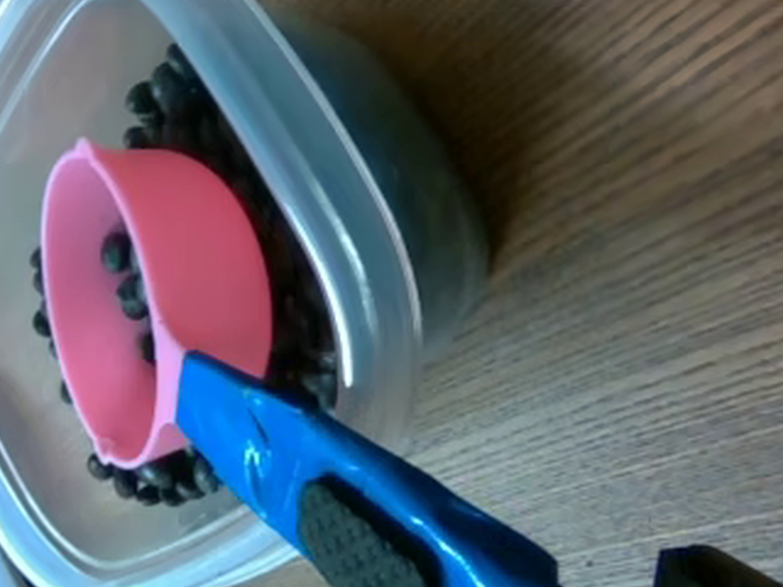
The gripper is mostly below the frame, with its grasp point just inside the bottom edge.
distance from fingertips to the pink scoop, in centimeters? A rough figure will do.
9
